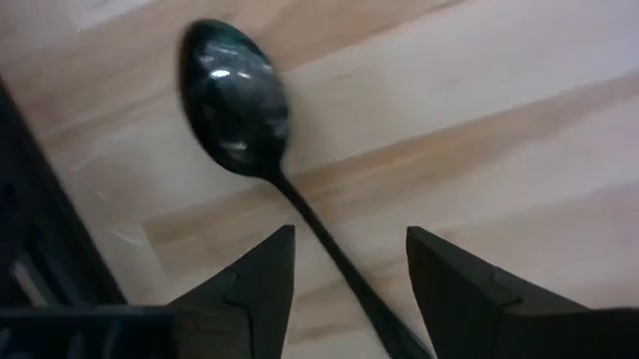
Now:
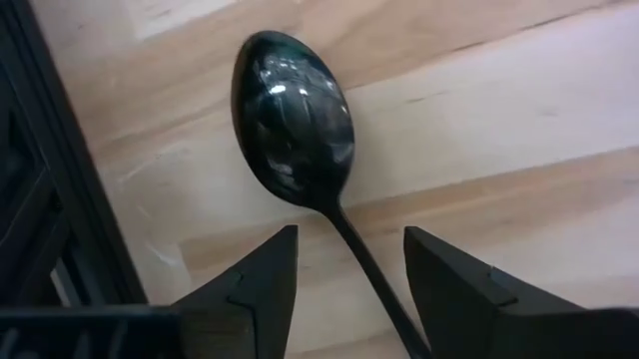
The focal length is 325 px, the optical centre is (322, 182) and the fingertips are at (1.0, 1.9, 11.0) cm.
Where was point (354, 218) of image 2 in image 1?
[298, 184]
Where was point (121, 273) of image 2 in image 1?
[88, 259]
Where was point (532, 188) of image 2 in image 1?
[447, 146]
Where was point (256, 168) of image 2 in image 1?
[205, 145]
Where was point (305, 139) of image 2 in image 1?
[248, 118]
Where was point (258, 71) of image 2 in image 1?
[199, 57]
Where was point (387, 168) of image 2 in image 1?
[324, 137]
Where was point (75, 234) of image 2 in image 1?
[39, 228]
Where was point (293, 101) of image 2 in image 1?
[235, 84]
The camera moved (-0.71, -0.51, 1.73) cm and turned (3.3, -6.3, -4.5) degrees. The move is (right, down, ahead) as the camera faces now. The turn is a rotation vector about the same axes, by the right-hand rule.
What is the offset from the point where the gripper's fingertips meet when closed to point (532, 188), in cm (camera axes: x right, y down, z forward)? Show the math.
In image 1: (447, 146)
Lens distortion: small
With the camera's turn undone = (447, 146) rotated by (-3.3, 6.3, 4.5) degrees = (491, 175)
Parallax in x = 491 - 532 = -41 px
Pixels from centre = 491 - 322 = 169 px
Depth = (focal length * move right - pixels from centre * move ahead) / parallax = (325 * (-0.71) - 169 * 1.73) / (-41) = (-230.75 - 292.37) / (-41) = -523.12 / (-41) = 12.8 cm
Right of the camera = (x - centre x) * depth / focal length = (532 - 322) * 12.8 / 325 = 8.3 cm
Down from the camera = (y - centre y) * depth / focal length = (188 - 182) * 12.8 / 325 = 0.2 cm
Offset = (right, down, depth) - fingertips = (8.3, 0.2, 12.8) - (1.0, 1.9, 11.0) = (7.3, -1.7, 1.8) cm
Between the fingers? no
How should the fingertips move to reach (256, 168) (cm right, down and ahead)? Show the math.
In image 1: (205, 145)
Lens distortion: small
With the camera's turn undone = (205, 145) rotated by (-3.3, 6.3, 4.5) degrees = (247, 157)
Parallax in y = 157 - 168 = -11 px
Pixels from centre = 157 - 182 = -25 px
Depth = (focal length * move down - pixels from centre * move ahead) / parallax = (325 * (-0.51) - (-25) * 1.73) / (-11) = (-165.75 - (-43.25)) / (-11) = -122.5 / (-11) = 11.1 cm
Right of the camera = (x - centre x) * depth / focal length = (256 - 322) * 11.1 / 325 = -2.3 cm
Down from the camera = (y - centre y) * depth / focal length = (168 - 182) * 11.1 / 325 = -0.5 cm
Offset = (right, down, depth) - fingertips = (-2.3, -0.5, 11.1) - (1.0, 1.9, 11.0) = (-3.3, -2.4, 0.1) cm
Between the fingers? no
